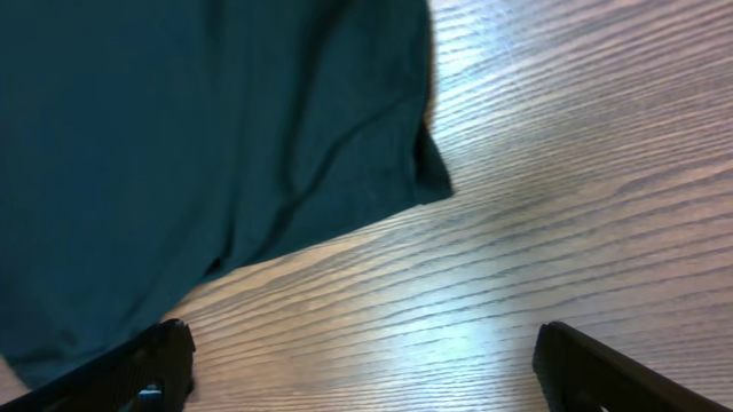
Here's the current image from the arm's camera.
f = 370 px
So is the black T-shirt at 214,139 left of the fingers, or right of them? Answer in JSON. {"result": "left"}
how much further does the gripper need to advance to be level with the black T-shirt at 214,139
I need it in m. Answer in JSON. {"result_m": 0.209}
